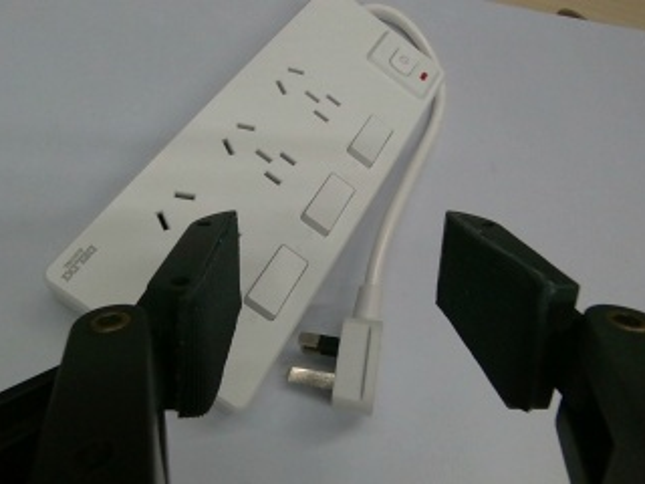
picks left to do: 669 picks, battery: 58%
**From this vantage point, how far off is the white power strip located at column 230, row 186 in mm?**
~181 mm

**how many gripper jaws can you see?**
there are two gripper jaws in view.

**From the camera's point of view, which is nearer: the spot at pixel column 259, row 380 or the spot at pixel column 97, row 124?**
the spot at pixel column 259, row 380

**Tell me how far into the scene the spot at pixel column 35, row 39 sits, measured from the camera. Use mm.**
~197 mm

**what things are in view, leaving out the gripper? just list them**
a white power strip, its cord and plug

**How far off is the spot at pixel column 627, row 273 from whoever took this picture in mm?**
~286 mm

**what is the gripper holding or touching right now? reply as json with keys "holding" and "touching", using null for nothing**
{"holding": null, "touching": null}

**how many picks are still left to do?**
669 picks

